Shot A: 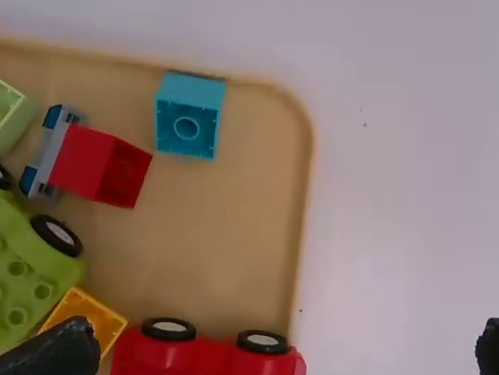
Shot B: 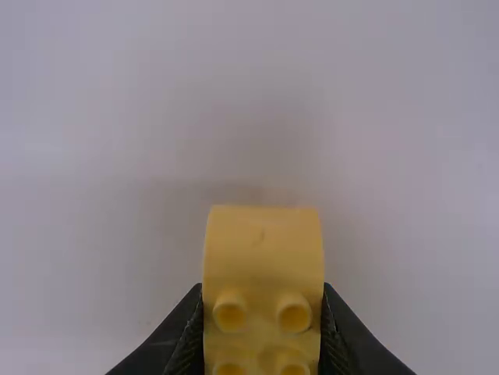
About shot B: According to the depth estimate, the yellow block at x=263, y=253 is 8.1cm from the camera.
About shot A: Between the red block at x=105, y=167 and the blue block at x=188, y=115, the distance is 4.8cm.
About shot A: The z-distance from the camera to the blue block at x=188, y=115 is 20.7cm.
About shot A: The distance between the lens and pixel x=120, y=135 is 22.9cm.
